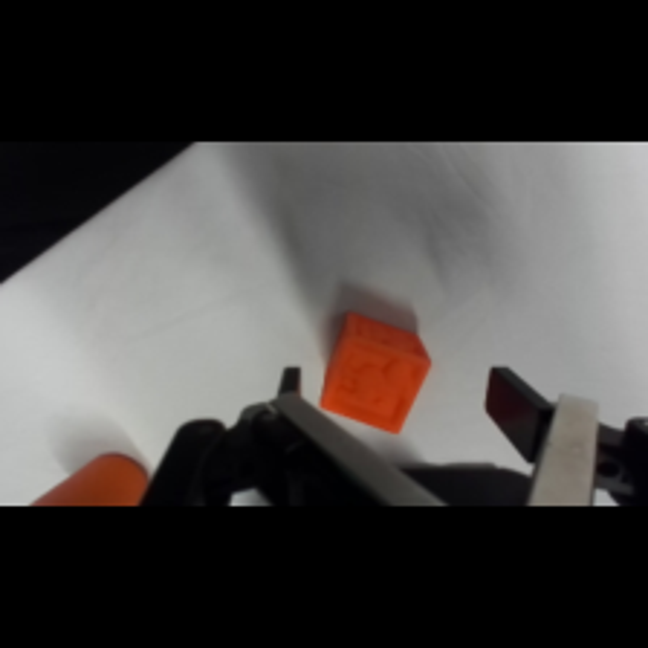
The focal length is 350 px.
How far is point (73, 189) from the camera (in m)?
0.25
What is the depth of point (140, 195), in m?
0.25
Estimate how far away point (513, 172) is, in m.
0.22
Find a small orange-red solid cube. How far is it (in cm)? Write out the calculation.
Pixel: (377, 371)
Endpoints: (334, 359), (419, 389)
Size in the image = sqrt((419 - 334)^2 + (389 - 359)^2) = 90 px
True size: about 5.5 cm
Depth = focal length * true size / size in the image = 350 * 5.5 / 90 = 21.4 cm
